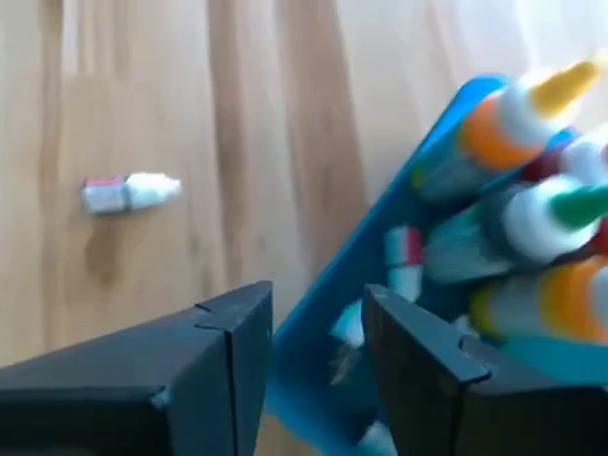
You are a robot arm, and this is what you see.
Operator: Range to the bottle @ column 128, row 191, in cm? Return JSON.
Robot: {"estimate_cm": 21.1}
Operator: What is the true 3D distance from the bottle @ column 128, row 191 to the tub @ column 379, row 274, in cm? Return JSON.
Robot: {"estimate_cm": 14.4}
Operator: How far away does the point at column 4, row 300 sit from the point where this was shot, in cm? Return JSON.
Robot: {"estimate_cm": 20.4}
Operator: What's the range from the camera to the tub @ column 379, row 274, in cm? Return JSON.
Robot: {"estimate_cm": 23.5}
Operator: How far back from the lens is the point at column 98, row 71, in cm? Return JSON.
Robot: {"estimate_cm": 24.0}
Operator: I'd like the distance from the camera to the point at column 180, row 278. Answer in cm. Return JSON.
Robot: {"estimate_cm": 22.2}
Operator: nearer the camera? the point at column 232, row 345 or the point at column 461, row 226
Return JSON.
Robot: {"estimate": "point at column 232, row 345"}
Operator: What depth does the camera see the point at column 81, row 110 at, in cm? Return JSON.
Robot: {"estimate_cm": 23.3}
